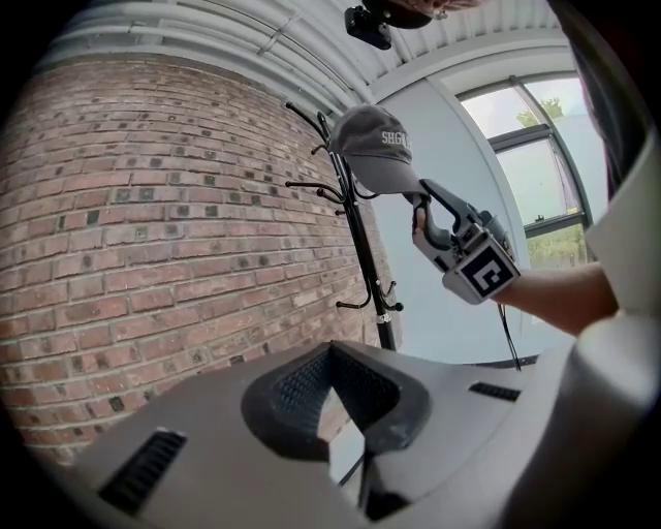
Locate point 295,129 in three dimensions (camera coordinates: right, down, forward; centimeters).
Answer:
(-22.4, -88.9, 83.0)

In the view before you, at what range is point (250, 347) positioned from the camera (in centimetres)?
42.9

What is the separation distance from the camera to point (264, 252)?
545mm

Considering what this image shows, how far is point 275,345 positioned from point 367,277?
0.393 m

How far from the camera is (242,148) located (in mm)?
531

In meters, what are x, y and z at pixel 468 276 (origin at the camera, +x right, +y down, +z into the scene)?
(0.158, 0.014, 0.143)

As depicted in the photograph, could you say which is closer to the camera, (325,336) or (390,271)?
(325,336)

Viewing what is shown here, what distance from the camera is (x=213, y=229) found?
0.419 meters

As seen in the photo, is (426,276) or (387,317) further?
(426,276)

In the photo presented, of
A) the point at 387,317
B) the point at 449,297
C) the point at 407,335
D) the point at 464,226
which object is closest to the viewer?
the point at 464,226

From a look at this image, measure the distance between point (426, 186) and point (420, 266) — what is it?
123.9cm

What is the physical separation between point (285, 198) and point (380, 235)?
40.42 inches

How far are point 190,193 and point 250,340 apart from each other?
0.508 meters

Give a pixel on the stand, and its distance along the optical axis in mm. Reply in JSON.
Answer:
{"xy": [362, 258], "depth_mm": 492}

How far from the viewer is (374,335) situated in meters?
0.982

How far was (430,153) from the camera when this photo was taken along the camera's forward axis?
3.424ft

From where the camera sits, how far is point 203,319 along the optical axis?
0.351m

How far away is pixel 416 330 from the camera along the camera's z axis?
1.318 meters

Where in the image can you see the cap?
[377,155]
